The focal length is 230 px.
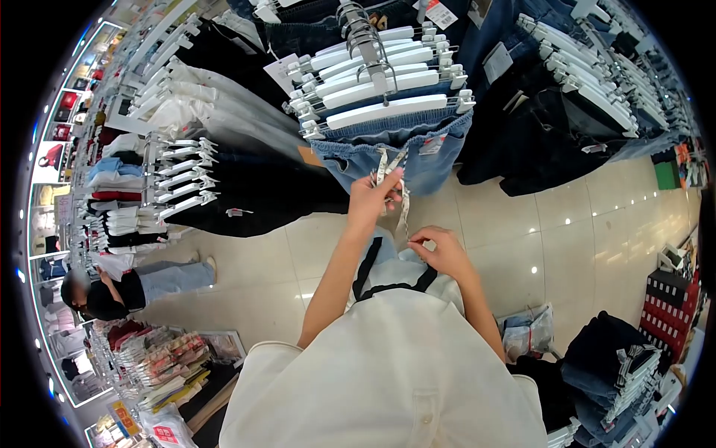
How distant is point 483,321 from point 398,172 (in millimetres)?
324

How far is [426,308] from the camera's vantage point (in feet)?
1.206

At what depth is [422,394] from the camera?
19.0 centimetres

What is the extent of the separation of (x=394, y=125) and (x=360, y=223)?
0.637 ft

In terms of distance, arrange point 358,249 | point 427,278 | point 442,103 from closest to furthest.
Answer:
point 442,103 < point 358,249 < point 427,278

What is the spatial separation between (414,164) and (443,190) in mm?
973

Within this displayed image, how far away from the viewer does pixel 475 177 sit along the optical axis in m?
1.106

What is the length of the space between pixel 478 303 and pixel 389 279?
20.7 cm

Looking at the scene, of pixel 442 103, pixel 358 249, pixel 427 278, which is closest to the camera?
pixel 442 103

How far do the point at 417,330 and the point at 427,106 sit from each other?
1.143ft

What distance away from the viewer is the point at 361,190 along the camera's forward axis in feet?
1.288

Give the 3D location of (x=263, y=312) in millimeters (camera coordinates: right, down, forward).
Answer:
(-905, 634, 1740)

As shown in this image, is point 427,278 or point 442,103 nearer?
point 442,103

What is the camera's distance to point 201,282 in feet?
5.801

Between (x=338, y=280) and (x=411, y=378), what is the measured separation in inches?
8.62

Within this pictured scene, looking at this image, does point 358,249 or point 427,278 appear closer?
point 358,249

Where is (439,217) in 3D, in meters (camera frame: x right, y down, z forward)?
(0.489, -0.150, 1.527)

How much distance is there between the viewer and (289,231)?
5.278 feet

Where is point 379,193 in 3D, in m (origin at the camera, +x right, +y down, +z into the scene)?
(0.018, -0.079, 0.391)

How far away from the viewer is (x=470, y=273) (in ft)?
1.302

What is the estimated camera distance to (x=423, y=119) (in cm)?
37.2

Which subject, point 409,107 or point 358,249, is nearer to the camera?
point 409,107

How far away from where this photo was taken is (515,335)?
1228 mm
